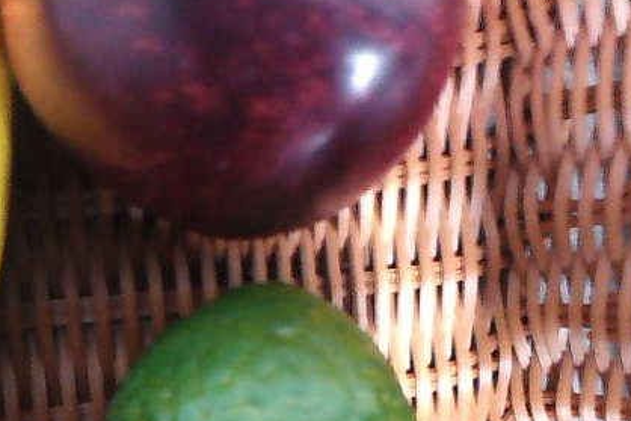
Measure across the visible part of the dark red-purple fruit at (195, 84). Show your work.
Real size ≈ 6.1 cm
Edge pixels: (20, 84), (443, 84)
Size in pixels = 443 - 20 = 423 px
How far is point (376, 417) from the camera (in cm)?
10.8
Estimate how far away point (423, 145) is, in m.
0.15
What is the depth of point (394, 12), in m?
0.09
